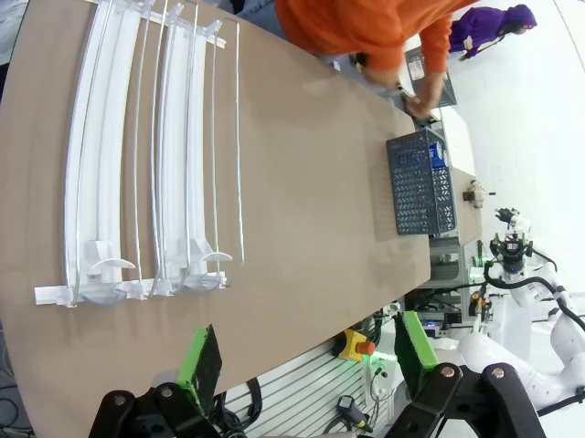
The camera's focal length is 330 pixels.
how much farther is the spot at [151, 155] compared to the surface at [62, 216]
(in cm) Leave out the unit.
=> 8.4
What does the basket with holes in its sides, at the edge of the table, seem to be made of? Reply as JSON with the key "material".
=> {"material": "plastic"}
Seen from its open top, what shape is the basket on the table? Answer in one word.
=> Rectangular
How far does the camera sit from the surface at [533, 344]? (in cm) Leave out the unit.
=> 215.8
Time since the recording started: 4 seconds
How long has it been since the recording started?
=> It has been 4 seconds since the recording started.
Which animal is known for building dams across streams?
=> The beaver
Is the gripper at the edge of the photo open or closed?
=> It is open
